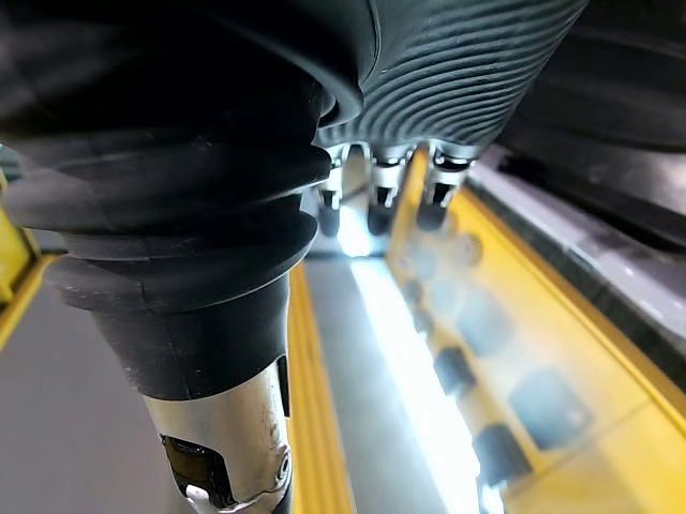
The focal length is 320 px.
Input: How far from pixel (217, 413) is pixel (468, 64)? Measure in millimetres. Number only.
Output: 107
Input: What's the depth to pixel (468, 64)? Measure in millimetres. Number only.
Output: 80
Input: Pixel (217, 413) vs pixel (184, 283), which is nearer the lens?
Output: pixel (184, 283)
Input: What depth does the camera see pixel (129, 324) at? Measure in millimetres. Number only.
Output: 66
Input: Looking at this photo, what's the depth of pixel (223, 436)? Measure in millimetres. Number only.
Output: 83
